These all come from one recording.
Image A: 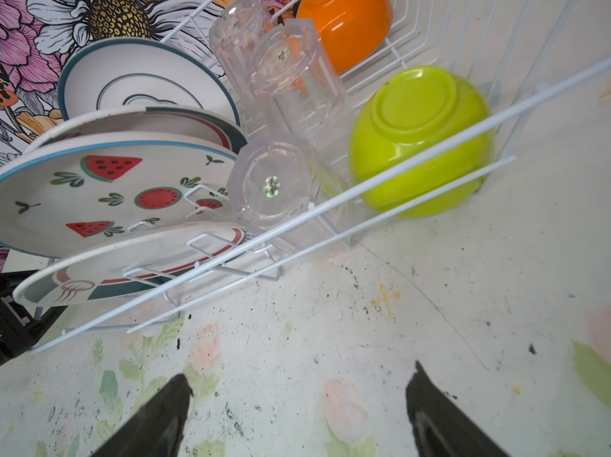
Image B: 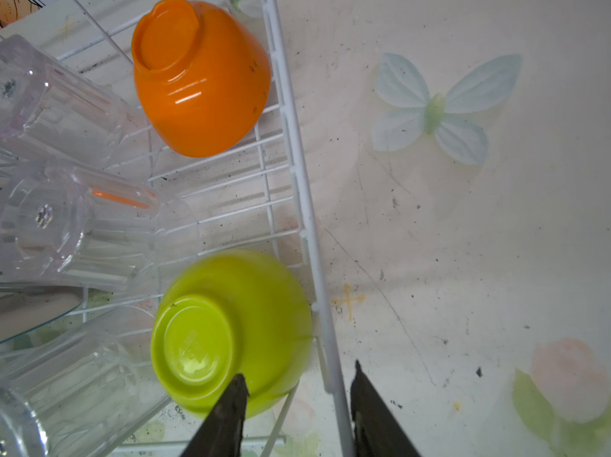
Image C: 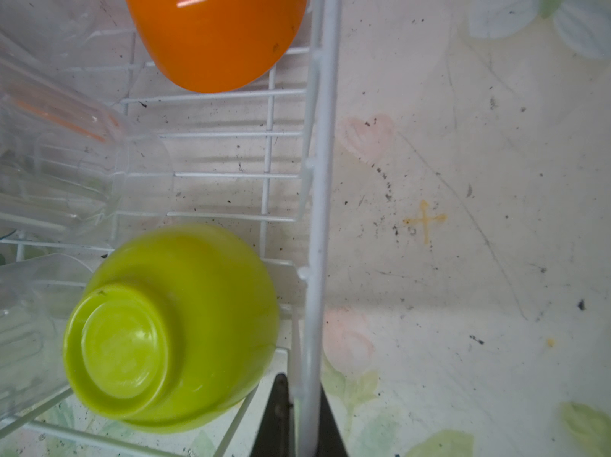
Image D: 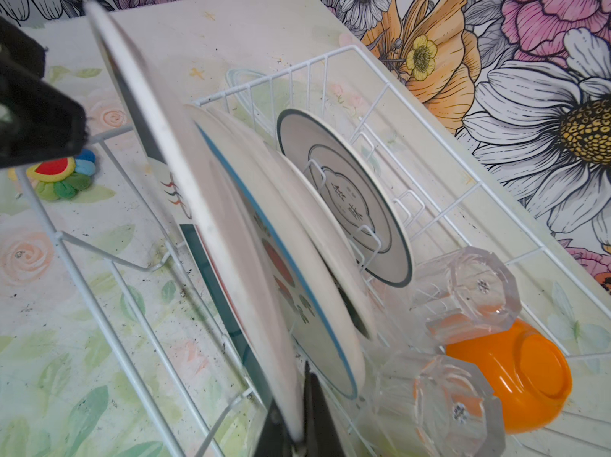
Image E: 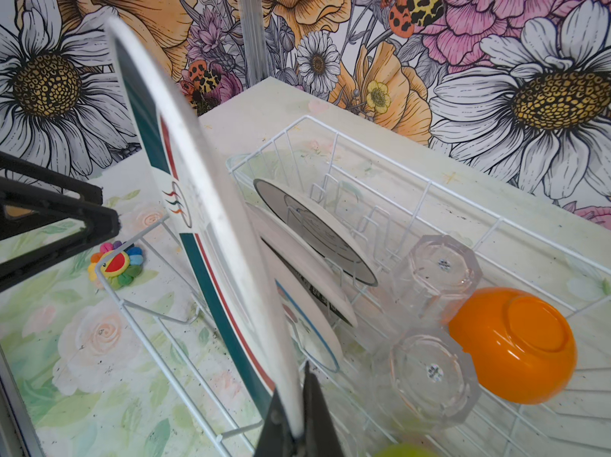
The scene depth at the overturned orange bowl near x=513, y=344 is 9.7 inches.
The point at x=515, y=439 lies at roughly 10.4 inches from the camera.
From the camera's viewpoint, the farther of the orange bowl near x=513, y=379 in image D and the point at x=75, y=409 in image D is the orange bowl near x=513, y=379 in image D.
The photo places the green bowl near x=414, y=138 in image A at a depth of 6.5 inches.
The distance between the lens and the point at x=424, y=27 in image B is 9.0 inches.
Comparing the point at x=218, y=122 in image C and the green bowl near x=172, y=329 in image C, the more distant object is the point at x=218, y=122 in image C.
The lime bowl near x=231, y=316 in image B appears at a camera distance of 4.9 inches.
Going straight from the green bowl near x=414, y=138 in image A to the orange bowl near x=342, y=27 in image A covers 7.1 inches.
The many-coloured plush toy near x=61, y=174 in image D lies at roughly 10.2 inches from the camera.
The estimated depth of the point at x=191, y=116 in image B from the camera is 7.0 inches.
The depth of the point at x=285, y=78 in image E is 28.3 inches.
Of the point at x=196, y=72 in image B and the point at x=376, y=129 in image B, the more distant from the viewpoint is the point at x=376, y=129 in image B.
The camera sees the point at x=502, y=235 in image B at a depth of 7.3 inches.
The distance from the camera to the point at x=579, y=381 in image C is 5.8 inches.
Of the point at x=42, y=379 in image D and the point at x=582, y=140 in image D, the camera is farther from the point at x=582, y=140 in image D.
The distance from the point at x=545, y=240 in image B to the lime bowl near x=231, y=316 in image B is 8.3 inches.
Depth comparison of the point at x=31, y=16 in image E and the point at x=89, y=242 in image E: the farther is the point at x=31, y=16 in image E.
